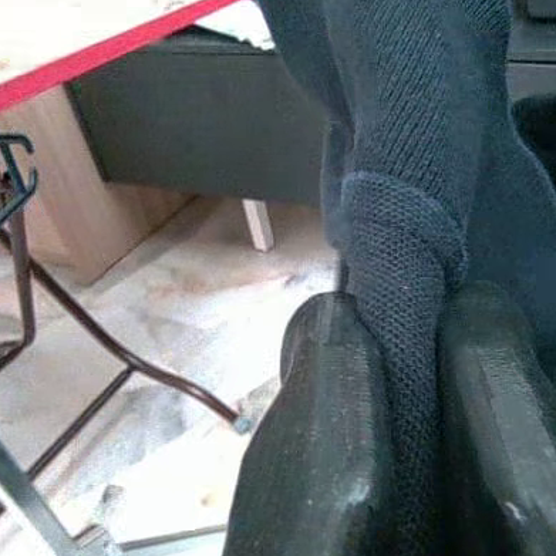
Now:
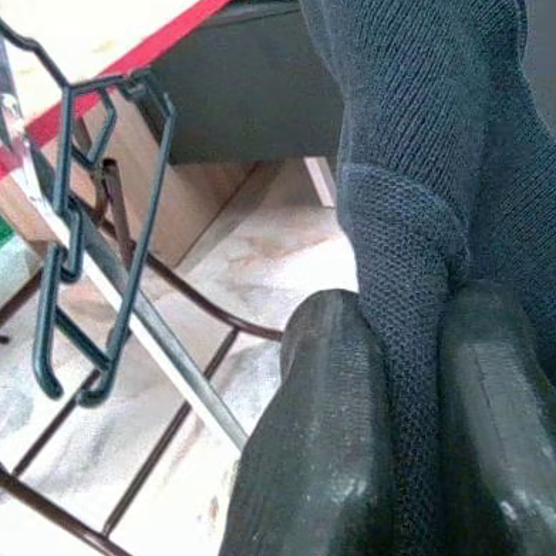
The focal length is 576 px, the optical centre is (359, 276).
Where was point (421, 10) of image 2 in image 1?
moved
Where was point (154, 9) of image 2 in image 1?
[72, 34]
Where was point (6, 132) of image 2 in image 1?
out of view
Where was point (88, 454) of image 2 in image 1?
out of view
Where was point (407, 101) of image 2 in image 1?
moved
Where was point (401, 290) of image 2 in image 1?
moved
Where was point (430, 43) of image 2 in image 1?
moved
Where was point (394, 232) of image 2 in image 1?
moved
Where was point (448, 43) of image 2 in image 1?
moved
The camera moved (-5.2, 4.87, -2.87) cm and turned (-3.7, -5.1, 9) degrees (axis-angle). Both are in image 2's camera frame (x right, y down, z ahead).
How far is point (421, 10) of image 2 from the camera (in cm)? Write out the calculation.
In image 1: it moved, so can't triangulate
Depth ~ 8.6 cm
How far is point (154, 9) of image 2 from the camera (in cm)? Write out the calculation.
In image 1: (72, 34)
Lens distortion: small
Without the rotation = (72, 34) rotated by (3.7, 5.1, -9) degrees = (91, 44)
Disparity in x = 91 - 154 = -63 px
Pixels from centre = 91 - 359 = -268 px
Depth = (focal length * move right - pixels from centre * move ahead) / disparity = (576 * (-5.2) - (-268) * (-2.87)) / (-63) = (-2995.2 - 769.16) / (-63) = -3764.36 / (-63) = 59.8 cm
